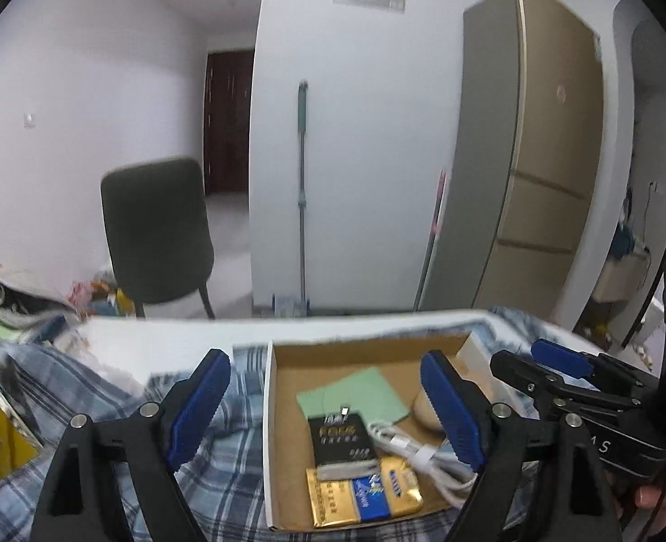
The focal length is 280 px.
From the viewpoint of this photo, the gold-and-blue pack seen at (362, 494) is 6 in away.
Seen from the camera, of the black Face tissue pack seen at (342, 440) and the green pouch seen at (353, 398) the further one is the green pouch.
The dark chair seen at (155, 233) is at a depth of 30 in.
